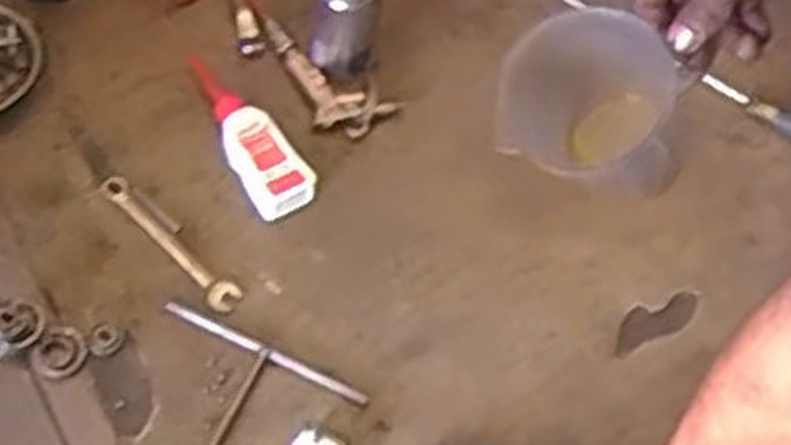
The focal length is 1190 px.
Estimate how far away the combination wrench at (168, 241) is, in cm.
117.4
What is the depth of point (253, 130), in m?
1.21
